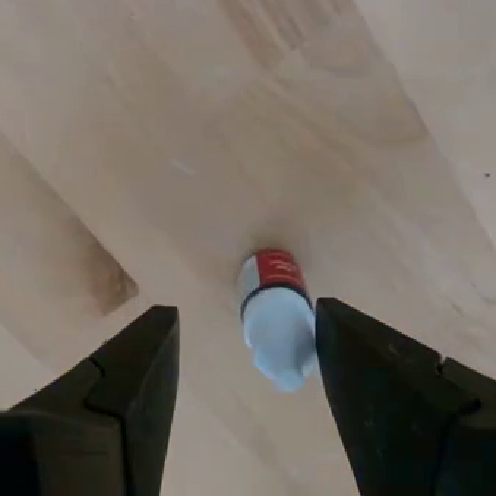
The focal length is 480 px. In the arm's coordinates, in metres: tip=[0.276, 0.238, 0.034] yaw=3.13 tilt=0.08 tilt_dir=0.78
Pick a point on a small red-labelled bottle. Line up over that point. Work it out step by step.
Small red-labelled bottle: pixel (277, 318)
Going straight down, the gripper lands at: (248, 307)
Gap right in the image ≈ 0.007 m
Gap up in the image ≈ 0.000 m
Image right, in the arm's axes = (cos(yaw), sin(yaw)) = (cos(3.13), sin(3.13)) = (-1.000, 0.012)
Image up, in the arm's axes = (-sin(yaw), cos(yaw)) = (-0.012, -1.000)
Move = gap right · image right + gap up · image up = 0.007 · (-1.000, 0.012) + 0.000 · (-0.012, -1.000) = (-0.007, 0.000) m
New position = tip + move = (0.276, 0.238) + (-0.007, 0.000) = (0.269, 0.238) m
Length of the move = √((-0.007)² + 0.000²) = 0.007 m
Lined up to begin with (within 0.02 m)? 0.007 < 0.02, so yes
